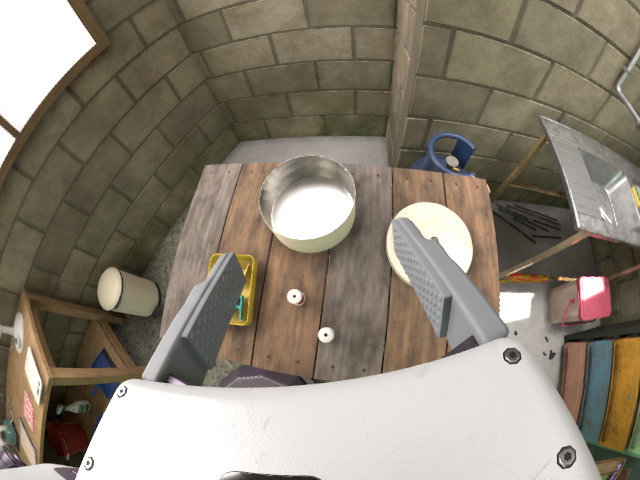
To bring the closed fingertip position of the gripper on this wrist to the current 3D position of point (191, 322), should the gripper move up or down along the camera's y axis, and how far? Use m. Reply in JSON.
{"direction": "down", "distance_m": 0.027}

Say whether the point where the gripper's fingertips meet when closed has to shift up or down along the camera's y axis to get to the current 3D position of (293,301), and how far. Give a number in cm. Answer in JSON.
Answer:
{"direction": "down", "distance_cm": 11.0}

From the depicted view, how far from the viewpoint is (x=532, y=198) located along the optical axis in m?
1.194

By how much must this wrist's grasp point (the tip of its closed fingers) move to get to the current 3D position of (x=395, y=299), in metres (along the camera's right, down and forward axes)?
(0.156, 0.114, 0.331)

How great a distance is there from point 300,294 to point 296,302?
1.7cm

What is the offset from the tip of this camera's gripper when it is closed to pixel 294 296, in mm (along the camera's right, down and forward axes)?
(-46, 102, 320)

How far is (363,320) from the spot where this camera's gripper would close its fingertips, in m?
0.370

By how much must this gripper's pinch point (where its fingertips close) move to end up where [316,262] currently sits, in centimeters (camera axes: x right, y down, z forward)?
(-0.4, 4.1, 37.7)

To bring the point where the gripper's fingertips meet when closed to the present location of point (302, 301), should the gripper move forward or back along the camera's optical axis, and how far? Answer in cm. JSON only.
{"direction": "forward", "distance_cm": 33.7}

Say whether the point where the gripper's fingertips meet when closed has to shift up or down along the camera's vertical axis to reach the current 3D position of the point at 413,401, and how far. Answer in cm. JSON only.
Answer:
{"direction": "down", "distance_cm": 2.2}

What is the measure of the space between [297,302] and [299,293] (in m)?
0.018

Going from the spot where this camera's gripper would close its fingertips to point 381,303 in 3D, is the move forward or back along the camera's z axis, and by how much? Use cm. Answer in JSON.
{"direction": "forward", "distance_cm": 33.2}

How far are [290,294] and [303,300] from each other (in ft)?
0.125

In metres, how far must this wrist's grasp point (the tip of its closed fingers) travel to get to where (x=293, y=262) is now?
0.389

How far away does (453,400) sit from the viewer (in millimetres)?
32

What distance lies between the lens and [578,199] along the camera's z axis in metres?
0.463

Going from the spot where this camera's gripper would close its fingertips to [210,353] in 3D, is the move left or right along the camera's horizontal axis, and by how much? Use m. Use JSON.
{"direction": "left", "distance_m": 0.044}

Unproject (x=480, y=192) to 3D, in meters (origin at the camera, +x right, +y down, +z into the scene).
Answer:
(0.408, -0.121, 0.532)

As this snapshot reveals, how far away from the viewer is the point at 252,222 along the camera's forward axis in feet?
1.887

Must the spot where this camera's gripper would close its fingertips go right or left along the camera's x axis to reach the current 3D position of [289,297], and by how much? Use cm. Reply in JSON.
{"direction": "left", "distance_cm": 5.5}
